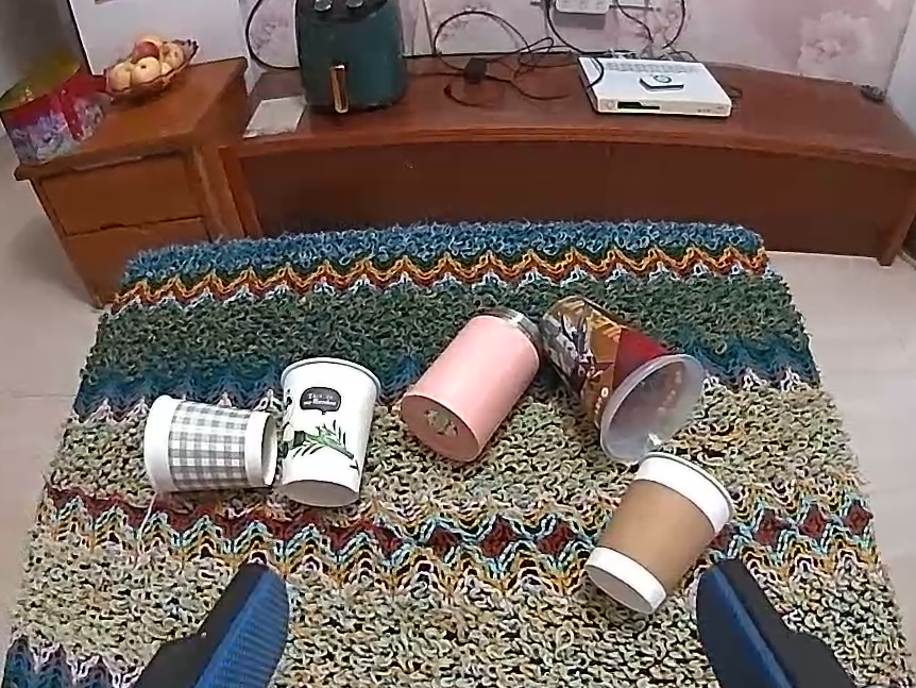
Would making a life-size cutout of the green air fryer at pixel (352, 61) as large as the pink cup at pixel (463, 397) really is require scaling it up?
no
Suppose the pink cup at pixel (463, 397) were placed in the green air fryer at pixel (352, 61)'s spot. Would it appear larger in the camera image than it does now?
no
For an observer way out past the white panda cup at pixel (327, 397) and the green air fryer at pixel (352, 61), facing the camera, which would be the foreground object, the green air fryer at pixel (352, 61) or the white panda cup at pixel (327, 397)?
the green air fryer
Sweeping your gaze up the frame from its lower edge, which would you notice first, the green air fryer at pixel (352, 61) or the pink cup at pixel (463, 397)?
the pink cup
